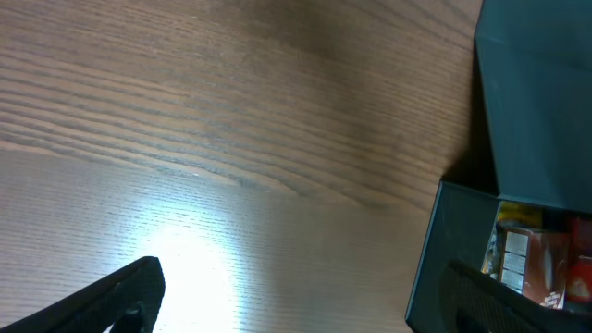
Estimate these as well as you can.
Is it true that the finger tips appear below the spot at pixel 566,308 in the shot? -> no
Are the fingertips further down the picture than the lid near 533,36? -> yes
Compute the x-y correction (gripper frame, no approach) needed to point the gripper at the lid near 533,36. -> right: 27.1 cm, then up: 5.7 cm
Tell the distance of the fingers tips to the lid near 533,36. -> 41.2 cm
